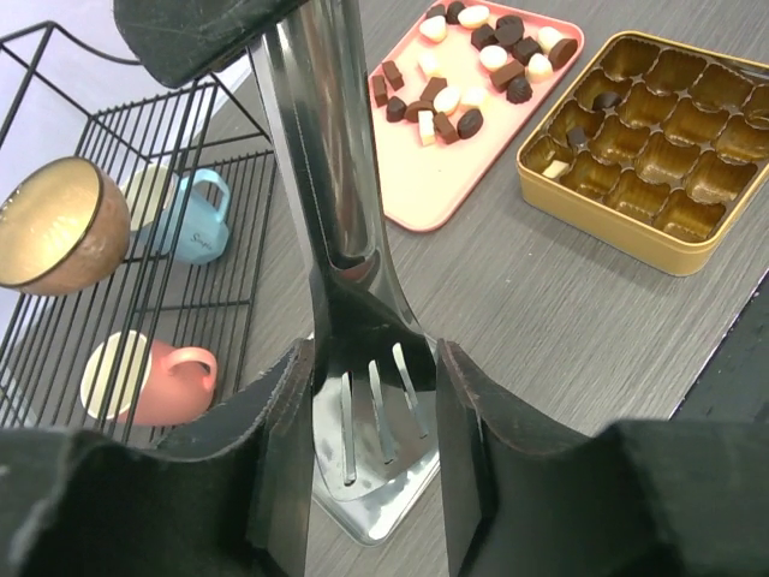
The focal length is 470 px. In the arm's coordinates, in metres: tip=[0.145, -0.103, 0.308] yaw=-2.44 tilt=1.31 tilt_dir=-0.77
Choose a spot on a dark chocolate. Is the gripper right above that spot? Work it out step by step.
Dark chocolate: pixel (471, 120)
Going straight down, the gripper lands at: (375, 348)
Error right in the picture ≈ 0.008 m
Error up in the picture ≈ 0.341 m
Picture right, in the arm's axes = (cos(yaw), sin(yaw)) = (cos(-2.44), sin(-2.44)) = (-0.764, -0.645)
Picture up, in the arm's axes = (-sin(yaw), cos(yaw)) = (0.645, -0.764)
Move = error right * picture right + error up * picture up = 0.008 * (-0.764, -0.645) + 0.341 * (0.645, -0.764) = (0.214, -0.266) m
Target = tip + move = (0.145, -0.103) + (0.214, -0.266) = (0.359, -0.369) m
Distance to move = sqrt(0.214^2 + (-0.266)^2) = 0.341 m
Lined up (within 0.02 m)? 0.341 >= 0.02, so no
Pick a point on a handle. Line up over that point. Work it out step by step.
Handle: pixel (190, 354)
Going straight down, the gripper lands at: (375, 348)
Error right in the picture ≈ -0.248 m
Error up in the picture ≈ 0.075 m
Picture right, in the arm's axes = (cos(yaw), sin(yaw)) = (cos(-2.44), sin(-2.44)) = (-0.764, -0.645)
Picture up, in the arm's axes = (-sin(yaw), cos(yaw)) = (0.645, -0.764)
Move = error right * picture right + error up * picture up = -0.248 * (-0.764, -0.645) + 0.075 * (0.645, -0.764) = (0.238, 0.103) m
Target = tip + move = (0.145, -0.103) + (0.238, 0.103) = (0.383, 0.000) m
Distance to move = sqrt(0.238^2 + 0.103^2) = 0.259 m
Lined up before the move (within 0.02 m)? 0.259 >= 0.02, so no
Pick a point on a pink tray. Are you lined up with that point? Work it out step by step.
Pink tray: pixel (428, 180)
Going straight down, the gripper lands at: (375, 348)
Error right in the picture ≈ -0.047 m, after correcting for the viewing angle (in raw pixels, the point is right of the landing spot)
Error up in the picture ≈ 0.282 m
Picture right, in the arm's axes = (cos(yaw), sin(yaw)) = (cos(-2.44), sin(-2.44)) = (-0.764, -0.645)
Picture up, in the arm's axes = (-sin(yaw), cos(yaw)) = (0.645, -0.764)
Move = error right * picture right + error up * picture up = -0.047 * (-0.764, -0.645) + 0.282 * (0.645, -0.764) = (0.218, -0.185) m
Target = tip + move = (0.145, -0.103) + (0.218, -0.185) = (0.363, -0.288) m
Distance to move = sqrt(0.218^2 + (-0.185)^2) = 0.286 m
Lined up (within 0.02 m)? 0.286 >= 0.02, so no
